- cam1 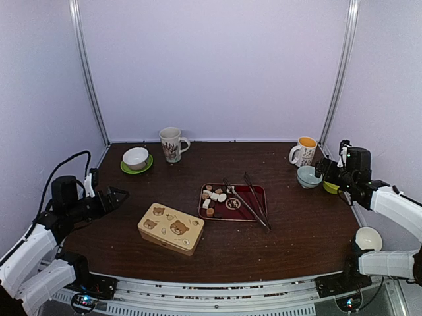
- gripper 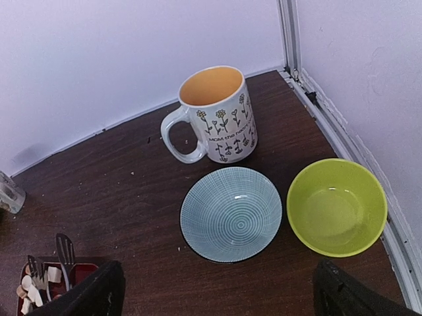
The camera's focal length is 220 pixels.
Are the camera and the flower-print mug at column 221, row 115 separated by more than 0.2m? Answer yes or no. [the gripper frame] yes
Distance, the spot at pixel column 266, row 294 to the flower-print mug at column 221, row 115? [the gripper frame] 0.211m
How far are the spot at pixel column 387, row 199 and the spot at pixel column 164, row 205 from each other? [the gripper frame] 0.335m
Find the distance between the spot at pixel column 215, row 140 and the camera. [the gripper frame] 0.288m
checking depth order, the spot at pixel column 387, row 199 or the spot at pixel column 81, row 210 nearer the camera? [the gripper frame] the spot at pixel column 387, row 199
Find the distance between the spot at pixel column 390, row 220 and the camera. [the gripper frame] 0.230m
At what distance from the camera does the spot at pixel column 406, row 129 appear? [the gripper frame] 0.189m
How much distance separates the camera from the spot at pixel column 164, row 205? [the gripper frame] 0.323m
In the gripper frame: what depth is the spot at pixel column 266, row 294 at 0.214m
